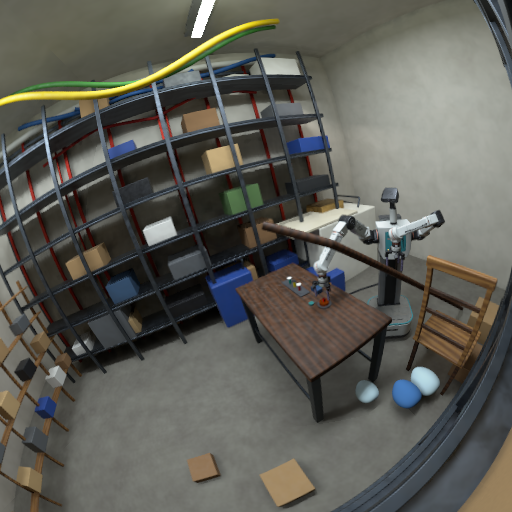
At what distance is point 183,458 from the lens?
1.242 meters

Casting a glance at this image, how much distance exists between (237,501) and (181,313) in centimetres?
226.9

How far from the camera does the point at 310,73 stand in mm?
2926

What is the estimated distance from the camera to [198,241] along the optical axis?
2473 mm

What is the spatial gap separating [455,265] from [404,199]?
103.02 inches

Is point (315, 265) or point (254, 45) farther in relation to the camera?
point (254, 45)

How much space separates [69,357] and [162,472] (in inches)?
86.43

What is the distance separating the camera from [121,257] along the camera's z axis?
7.912 feet

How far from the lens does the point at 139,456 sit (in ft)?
4.029

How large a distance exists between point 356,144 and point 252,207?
2.471m

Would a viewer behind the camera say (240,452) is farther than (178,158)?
No

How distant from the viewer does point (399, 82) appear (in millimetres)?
1978

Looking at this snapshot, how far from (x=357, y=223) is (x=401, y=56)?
9.460 feet

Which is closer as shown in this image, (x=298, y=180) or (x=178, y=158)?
(x=178, y=158)

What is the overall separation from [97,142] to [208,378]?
3.267 metres

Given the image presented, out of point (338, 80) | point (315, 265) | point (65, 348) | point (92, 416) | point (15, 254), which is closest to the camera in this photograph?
point (315, 265)

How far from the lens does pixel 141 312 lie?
2.959 metres

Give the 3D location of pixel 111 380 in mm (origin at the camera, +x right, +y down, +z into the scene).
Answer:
(-1997, 1720, 2224)

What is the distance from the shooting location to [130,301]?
235.0cm

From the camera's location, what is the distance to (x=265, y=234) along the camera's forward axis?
2.881 meters

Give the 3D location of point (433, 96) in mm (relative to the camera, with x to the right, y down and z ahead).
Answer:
(2352, -2114, 1657)

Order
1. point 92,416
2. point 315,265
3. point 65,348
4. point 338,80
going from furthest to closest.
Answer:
point 338,80 → point 65,348 → point 92,416 → point 315,265

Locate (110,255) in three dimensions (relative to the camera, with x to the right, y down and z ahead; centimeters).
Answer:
(-201.9, -0.7, 258.3)
